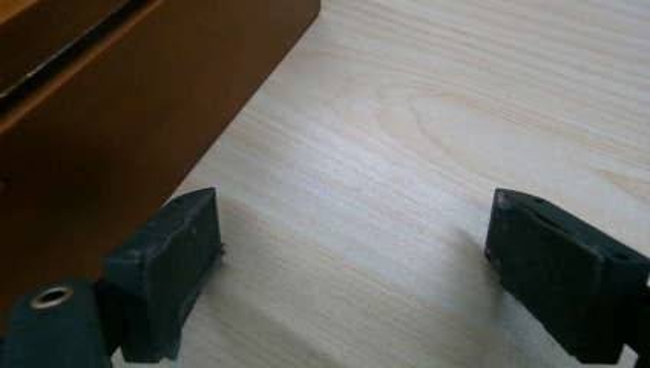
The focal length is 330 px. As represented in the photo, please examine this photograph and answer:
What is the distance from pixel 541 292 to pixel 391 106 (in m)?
0.08

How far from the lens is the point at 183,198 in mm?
81

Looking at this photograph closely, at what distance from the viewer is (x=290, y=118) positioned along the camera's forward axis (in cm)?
12.6

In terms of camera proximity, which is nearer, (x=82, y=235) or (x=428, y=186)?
(x=82, y=235)

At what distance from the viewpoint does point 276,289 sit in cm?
9.6

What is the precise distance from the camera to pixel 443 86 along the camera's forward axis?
13.5 cm

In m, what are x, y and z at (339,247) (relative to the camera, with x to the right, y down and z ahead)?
(0.005, 0.019, 0.102)

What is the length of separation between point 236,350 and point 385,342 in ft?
0.13

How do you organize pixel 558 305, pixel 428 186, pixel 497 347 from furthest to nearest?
1. pixel 428 186
2. pixel 497 347
3. pixel 558 305

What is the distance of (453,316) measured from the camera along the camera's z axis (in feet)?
0.30

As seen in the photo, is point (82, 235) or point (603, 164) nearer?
point (82, 235)

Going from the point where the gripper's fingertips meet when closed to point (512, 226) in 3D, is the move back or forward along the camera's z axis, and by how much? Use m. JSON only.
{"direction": "back", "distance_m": 0.033}

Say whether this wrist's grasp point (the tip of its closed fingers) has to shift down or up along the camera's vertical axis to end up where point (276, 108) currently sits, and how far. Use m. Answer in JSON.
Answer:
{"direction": "up", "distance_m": 0.038}

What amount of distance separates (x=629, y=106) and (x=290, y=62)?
135 millimetres

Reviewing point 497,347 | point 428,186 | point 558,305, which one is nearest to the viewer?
point 558,305

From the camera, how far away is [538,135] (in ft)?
0.40

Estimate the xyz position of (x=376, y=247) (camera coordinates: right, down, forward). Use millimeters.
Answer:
(16, 19, 102)

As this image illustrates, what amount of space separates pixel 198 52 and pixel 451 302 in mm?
102

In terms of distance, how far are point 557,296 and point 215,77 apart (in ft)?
0.35

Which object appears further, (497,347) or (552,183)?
(552,183)

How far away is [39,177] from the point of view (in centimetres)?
6.8

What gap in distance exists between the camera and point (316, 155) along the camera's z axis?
0.12 m

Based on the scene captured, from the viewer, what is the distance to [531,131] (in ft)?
0.41

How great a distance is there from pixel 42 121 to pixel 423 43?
5.47 inches

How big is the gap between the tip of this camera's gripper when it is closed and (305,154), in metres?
0.03

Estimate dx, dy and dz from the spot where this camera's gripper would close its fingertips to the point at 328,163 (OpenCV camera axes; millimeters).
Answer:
(-7, -16, 4)

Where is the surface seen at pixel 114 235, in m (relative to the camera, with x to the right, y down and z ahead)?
(-0.059, 0.014, 0.093)
